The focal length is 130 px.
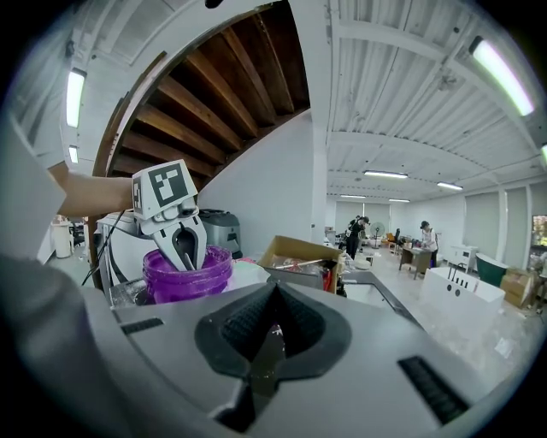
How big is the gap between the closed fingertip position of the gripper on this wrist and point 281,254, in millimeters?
999

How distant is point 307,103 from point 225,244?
1959 millimetres

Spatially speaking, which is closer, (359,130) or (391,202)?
(359,130)

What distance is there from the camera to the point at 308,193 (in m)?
1.459

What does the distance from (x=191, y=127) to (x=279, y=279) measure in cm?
152.4

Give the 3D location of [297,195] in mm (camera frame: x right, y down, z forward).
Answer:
(248, -283, 1479)

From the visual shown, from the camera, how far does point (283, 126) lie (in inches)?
57.23

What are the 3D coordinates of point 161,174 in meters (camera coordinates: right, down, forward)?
(-0.154, -0.060, 0.134)

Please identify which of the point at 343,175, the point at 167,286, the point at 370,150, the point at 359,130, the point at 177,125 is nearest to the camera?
the point at 167,286

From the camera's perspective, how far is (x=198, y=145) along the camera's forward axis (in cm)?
115.4

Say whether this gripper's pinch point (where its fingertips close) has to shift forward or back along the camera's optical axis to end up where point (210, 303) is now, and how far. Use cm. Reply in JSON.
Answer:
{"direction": "back", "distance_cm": 4.4}

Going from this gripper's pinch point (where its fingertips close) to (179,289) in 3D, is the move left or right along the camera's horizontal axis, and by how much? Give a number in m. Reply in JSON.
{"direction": "left", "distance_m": 0.129}

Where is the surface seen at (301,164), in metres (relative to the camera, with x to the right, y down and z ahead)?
(0.293, -0.656, 1.456)

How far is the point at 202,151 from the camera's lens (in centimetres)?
123.3

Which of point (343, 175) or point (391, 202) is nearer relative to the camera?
point (343, 175)

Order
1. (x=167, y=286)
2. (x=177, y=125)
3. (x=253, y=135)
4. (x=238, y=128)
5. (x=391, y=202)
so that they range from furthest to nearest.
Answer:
(x=391, y=202) > (x=253, y=135) > (x=238, y=128) > (x=177, y=125) > (x=167, y=286)

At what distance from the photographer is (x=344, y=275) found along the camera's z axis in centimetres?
84.4

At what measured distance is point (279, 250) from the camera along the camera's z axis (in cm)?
106.5

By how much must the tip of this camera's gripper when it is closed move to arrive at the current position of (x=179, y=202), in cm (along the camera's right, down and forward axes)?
(-13.9, -7.9, 6.1)

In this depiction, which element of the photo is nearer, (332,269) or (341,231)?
(332,269)

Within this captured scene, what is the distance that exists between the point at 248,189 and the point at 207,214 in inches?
24.85

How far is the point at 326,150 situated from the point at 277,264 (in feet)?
7.018

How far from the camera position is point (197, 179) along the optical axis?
5.486ft

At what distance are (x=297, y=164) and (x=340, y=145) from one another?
1.559 meters

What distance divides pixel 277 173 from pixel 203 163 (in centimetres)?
99.2

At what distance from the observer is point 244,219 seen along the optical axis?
1629 mm

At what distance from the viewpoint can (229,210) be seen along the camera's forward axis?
1.674 metres
